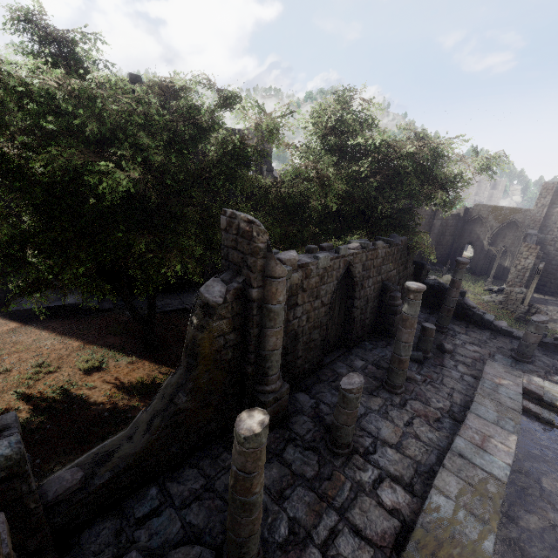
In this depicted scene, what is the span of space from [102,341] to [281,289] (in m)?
11.1

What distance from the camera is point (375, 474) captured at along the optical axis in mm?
7012

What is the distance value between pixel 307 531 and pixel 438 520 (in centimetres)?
275

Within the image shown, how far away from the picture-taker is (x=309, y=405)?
9.03m

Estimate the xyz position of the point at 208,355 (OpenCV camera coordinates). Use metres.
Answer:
(-1.59, 1.73, 6.34)

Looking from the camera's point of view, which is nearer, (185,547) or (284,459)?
(185,547)

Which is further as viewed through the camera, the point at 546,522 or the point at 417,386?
the point at 417,386

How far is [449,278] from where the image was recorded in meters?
31.5

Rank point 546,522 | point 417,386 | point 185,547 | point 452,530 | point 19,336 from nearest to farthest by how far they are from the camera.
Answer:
1. point 185,547
2. point 452,530
3. point 546,522
4. point 417,386
5. point 19,336

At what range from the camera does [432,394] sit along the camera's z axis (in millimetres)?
9938

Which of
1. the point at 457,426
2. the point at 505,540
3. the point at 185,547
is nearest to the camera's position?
the point at 185,547

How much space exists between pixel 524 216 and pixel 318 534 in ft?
153

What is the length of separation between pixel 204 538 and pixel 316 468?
2895 mm

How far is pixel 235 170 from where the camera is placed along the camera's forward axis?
31.8 feet

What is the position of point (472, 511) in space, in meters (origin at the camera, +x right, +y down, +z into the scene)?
(4.21, 5.04, 6.05)

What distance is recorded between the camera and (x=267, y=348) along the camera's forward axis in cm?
712

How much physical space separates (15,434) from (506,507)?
10.4m

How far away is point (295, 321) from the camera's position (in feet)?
28.5

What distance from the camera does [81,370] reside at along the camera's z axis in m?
11.1

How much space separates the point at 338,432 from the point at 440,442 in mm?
3231

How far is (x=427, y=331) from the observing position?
39.4ft

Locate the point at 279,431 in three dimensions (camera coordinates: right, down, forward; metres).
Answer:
(0.01, 4.36, 8.00)

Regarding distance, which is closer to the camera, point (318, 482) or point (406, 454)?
point (318, 482)
